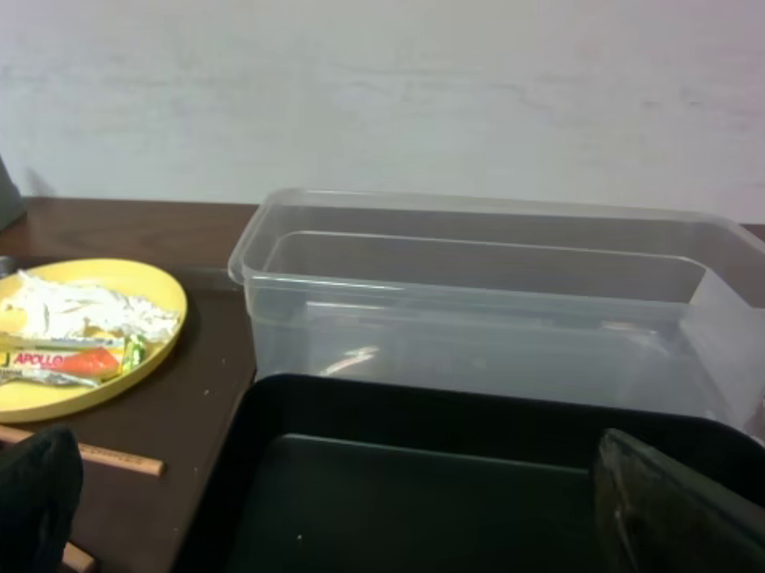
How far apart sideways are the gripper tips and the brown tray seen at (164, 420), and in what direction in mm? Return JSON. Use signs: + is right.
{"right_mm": -103}
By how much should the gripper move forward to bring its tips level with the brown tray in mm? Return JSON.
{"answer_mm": 185}
